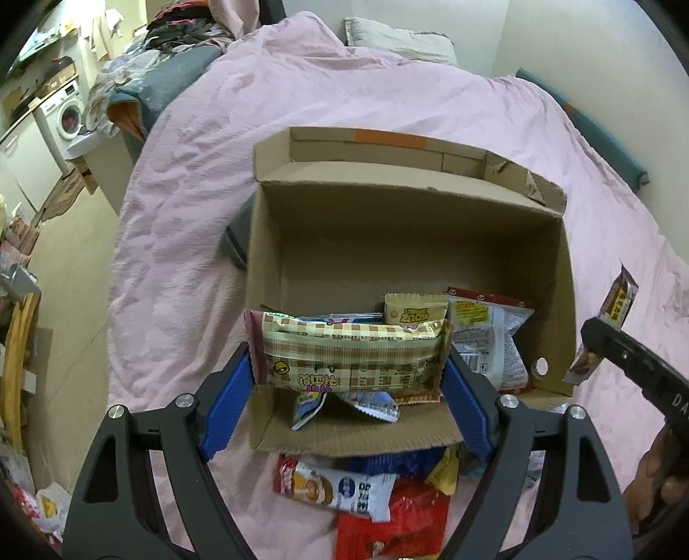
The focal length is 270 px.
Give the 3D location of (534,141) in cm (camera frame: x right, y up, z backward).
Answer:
(56.1, 40.5, -56.8)

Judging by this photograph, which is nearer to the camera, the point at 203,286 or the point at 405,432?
the point at 405,432

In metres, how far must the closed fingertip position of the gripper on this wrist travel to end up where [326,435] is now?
0.088

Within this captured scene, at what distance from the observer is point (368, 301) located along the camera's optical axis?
26.1 cm

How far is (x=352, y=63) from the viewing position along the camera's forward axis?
67.2 cm

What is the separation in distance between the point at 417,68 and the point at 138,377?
42.21 inches

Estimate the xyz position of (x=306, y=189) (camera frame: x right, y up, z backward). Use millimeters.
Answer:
(-28, 61, -178)

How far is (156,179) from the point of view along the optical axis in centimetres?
28.1

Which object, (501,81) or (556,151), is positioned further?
(501,81)

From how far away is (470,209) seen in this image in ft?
0.656

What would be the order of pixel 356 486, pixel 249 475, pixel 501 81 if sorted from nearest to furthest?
1. pixel 356 486
2. pixel 249 475
3. pixel 501 81

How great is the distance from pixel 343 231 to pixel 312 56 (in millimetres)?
748

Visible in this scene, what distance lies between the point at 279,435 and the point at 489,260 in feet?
0.929

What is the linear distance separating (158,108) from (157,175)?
0.413 ft

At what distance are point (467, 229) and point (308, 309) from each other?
177 mm

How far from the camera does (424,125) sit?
0.481 meters

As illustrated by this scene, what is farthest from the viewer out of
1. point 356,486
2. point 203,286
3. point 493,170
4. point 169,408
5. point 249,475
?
point 493,170

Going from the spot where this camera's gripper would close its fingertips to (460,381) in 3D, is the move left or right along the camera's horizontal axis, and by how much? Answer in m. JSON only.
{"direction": "right", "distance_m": 0.041}

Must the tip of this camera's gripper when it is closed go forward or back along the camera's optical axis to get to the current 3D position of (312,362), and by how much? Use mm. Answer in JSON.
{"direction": "back", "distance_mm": 30}

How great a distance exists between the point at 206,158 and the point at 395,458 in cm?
44.8

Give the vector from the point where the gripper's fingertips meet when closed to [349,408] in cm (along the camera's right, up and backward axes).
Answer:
(0.4, -8.4, -9.0)

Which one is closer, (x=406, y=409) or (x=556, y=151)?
(x=406, y=409)

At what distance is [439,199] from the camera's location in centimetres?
18.9

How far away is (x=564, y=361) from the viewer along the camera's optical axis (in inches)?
7.18

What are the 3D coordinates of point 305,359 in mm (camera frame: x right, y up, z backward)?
(-16, -32, -100)

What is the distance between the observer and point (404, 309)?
0.745 feet

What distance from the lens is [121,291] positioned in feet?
0.781
